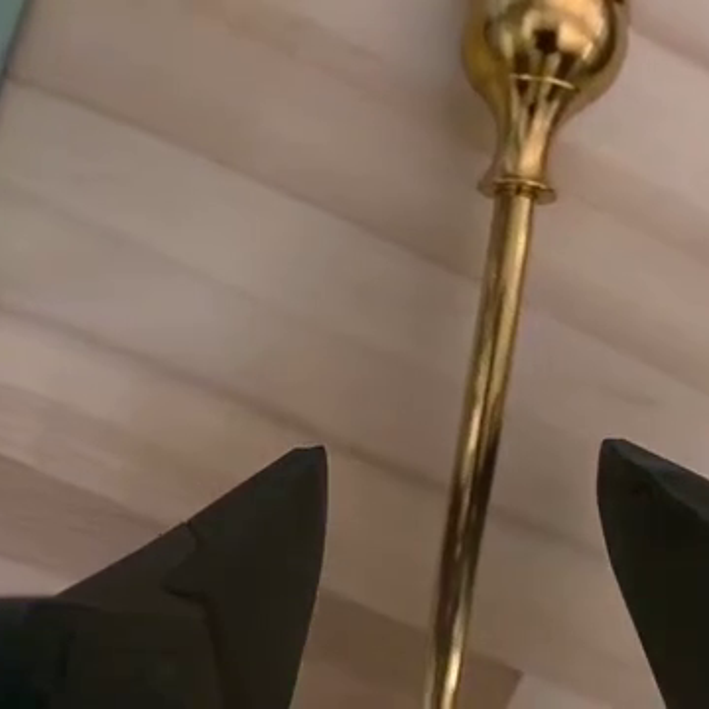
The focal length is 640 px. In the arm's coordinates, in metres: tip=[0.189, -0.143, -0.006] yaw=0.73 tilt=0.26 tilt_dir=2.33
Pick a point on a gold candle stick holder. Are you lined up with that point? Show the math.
Gold candle stick holder: pixel (542, 46)
Going straight down, the gripper lands at: (469, 467)
Offset right in the image ≈ 0.009 m
Offset up in the image ≈ 0.064 m
Image right, in the arm's axes = (cos(yaw), sin(yaw)) = (cos(0.73), sin(0.73)) = (0.745, 0.667)
Image up, in the arm's axes = (-sin(yaw), cos(yaw)) = (-0.667, 0.745)
Move = offset right × image right + offset up × image up = 0.009 × (0.745, 0.667) + 0.064 × (-0.667, 0.745) = (-0.036, 0.054) m
Target = tip + move = (0.189, -0.143) + (-0.036, 0.054) = (0.153, -0.089) m
Distance to move = √((-0.036)² + 0.054²) = 0.065 m
Lined up (within 0.02 m)? 0.065 ≥ 0.02, so no
